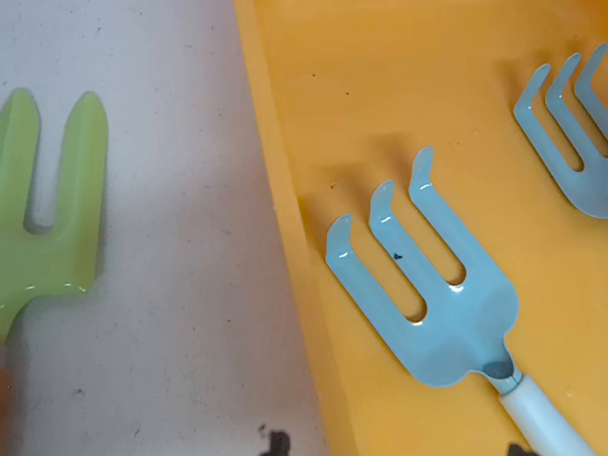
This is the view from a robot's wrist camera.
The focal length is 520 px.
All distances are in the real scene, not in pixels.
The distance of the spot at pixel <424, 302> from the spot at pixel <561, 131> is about 13.2 centimeters.
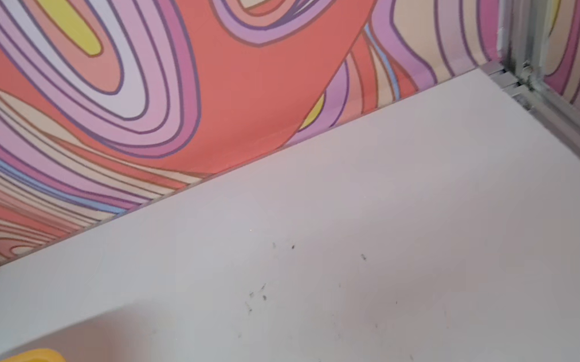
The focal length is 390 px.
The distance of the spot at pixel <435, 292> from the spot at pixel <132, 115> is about 38.2 centimeters.
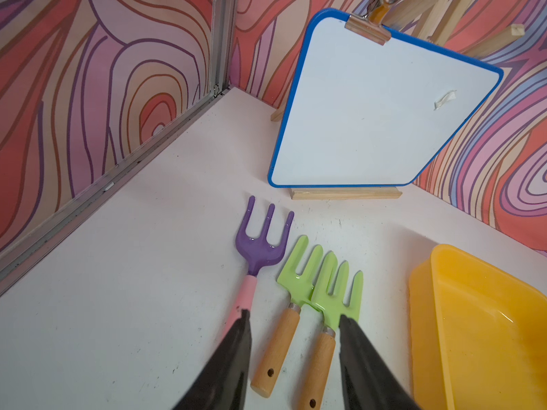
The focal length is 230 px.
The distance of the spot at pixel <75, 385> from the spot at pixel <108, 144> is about 28.1 centimeters.
